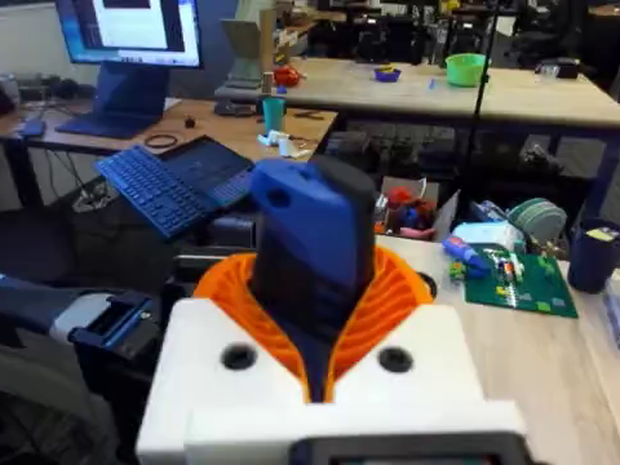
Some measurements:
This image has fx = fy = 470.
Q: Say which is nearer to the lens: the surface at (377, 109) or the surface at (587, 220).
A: The surface at (587, 220).
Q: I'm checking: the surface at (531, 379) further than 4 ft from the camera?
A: No.
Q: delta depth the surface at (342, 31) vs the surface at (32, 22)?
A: 5.4 ft.
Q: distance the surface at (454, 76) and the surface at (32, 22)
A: 7.2 ft.
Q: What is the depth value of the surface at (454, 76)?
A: 7.9 ft.
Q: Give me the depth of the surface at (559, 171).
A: 7.8 ft.
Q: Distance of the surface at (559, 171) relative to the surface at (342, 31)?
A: 7.8 ft.
